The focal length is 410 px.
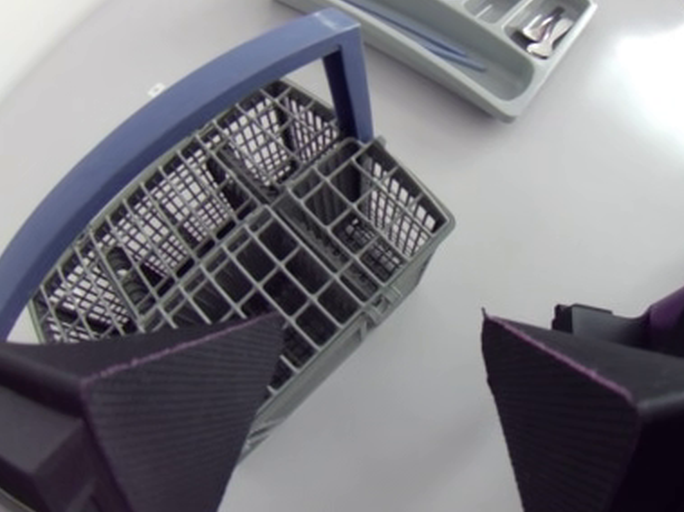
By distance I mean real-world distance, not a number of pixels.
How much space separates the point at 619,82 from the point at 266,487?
1.810 ft

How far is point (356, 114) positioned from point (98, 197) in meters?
0.122

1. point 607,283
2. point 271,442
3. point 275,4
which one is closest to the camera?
point 271,442

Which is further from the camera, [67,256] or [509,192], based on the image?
[509,192]

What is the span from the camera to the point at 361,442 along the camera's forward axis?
0.908 feet

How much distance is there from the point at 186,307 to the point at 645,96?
1.699 feet

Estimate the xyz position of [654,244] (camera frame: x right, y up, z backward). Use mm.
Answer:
(295, 5, -308)

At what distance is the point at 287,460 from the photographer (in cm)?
27.5

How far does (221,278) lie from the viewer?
0.192m

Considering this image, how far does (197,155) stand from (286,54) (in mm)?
133

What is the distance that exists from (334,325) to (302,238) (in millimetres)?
44

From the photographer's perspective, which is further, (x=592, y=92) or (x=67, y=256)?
(x=592, y=92)

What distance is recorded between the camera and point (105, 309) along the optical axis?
0.195 m

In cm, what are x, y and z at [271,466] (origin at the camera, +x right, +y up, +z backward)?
(-5.6, -15.6, -27.4)

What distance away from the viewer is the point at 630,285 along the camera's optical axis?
0.977 ft

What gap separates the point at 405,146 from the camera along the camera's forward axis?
352mm

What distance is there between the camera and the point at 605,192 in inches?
12.91

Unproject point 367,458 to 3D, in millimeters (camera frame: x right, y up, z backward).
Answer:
(14, -148, -273)

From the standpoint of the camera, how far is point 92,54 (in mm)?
426

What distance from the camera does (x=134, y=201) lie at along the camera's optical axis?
8.53 inches

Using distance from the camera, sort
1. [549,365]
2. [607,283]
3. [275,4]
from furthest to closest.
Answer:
[275,4] > [607,283] > [549,365]

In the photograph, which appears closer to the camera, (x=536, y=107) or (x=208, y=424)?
(x=208, y=424)

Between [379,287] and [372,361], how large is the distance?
126 millimetres
